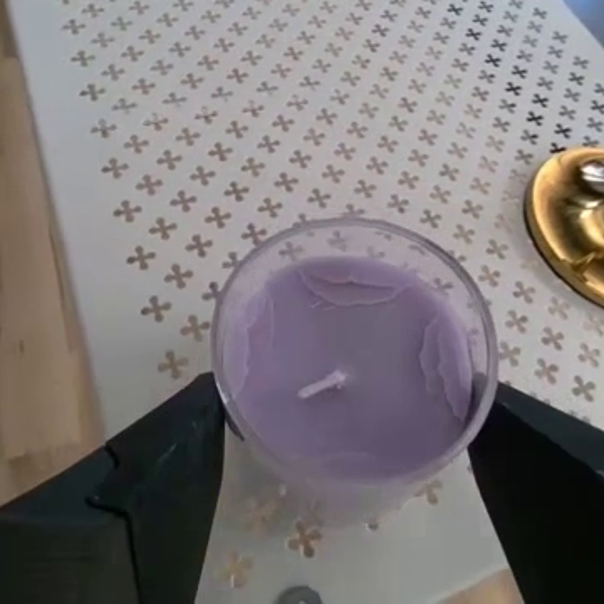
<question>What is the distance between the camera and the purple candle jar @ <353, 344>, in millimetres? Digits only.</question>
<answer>103</answer>
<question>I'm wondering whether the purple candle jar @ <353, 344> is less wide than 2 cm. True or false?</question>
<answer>false</answer>
